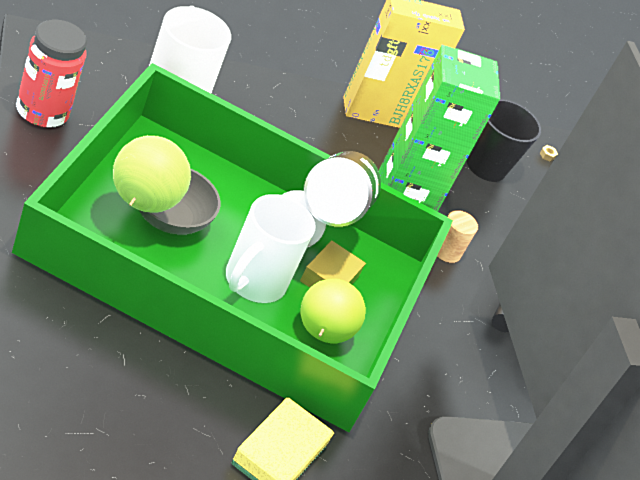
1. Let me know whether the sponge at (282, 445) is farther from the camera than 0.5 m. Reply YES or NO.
YES
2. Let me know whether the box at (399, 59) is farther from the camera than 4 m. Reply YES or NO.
NO
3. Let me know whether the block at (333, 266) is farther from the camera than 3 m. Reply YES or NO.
NO
